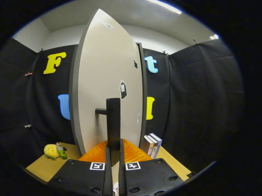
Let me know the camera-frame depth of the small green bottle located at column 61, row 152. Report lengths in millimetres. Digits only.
393
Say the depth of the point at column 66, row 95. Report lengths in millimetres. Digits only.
671
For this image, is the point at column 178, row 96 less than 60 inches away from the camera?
Yes
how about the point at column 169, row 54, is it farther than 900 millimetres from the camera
Yes
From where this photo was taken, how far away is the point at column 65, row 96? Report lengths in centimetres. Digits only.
67
